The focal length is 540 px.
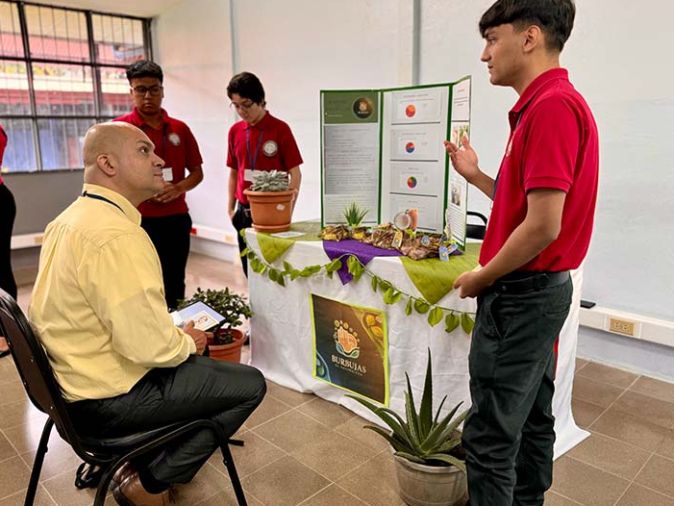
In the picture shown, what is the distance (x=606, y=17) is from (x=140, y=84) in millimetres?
2544

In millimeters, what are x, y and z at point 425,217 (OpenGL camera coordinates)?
(403, 161, -2473)

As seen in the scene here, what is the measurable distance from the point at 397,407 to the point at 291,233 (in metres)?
1.01

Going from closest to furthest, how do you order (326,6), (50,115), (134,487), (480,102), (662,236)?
(134,487) → (662,236) → (480,102) → (326,6) → (50,115)

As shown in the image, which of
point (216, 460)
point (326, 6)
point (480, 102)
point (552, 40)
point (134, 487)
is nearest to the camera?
point (552, 40)

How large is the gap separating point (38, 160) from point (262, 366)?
15.8 feet

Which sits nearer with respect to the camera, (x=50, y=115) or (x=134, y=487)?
(x=134, y=487)

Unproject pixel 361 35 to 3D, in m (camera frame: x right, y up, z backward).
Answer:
(0.19, 1.73, -4.27)

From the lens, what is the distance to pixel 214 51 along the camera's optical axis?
5.91 meters

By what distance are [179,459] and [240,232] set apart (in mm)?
1548

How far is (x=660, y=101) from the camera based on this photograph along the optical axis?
2.81m

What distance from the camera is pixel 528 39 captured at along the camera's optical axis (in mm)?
1372

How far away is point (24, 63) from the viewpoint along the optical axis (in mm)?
6008

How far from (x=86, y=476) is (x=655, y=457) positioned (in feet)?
7.57

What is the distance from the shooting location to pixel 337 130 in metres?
2.62

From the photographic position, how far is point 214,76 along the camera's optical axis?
19.6 ft

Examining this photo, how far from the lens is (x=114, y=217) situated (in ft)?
4.96

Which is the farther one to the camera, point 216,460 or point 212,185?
point 212,185

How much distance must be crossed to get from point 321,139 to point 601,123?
5.30 feet

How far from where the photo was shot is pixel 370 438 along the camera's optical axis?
7.88 ft

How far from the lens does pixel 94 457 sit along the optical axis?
152cm

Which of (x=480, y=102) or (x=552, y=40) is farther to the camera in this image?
(x=480, y=102)

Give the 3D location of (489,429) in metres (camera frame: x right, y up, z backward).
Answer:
(0.42, -0.48, -1.49)
